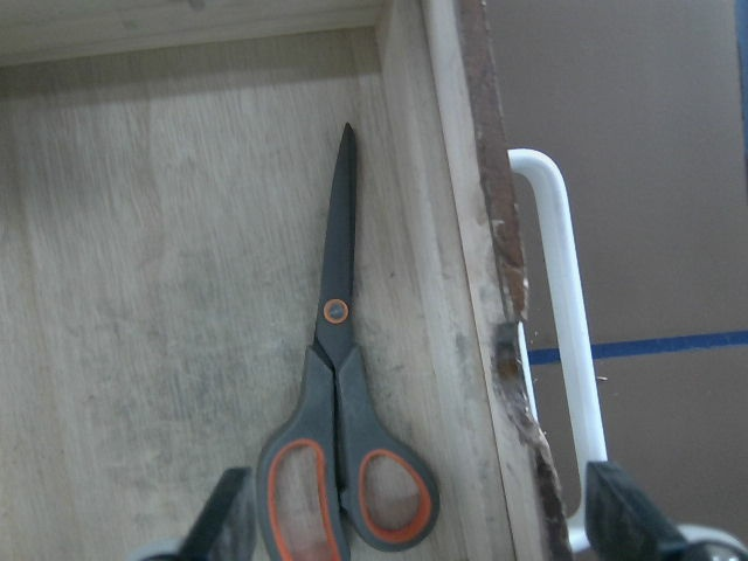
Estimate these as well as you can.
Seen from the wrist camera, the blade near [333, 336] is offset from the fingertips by 1.2in to the left.
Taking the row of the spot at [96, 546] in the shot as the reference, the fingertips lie above it.
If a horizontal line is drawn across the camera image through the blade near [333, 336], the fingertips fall below it.
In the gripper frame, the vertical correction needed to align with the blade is 1.0in up.
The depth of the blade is 9.0in.
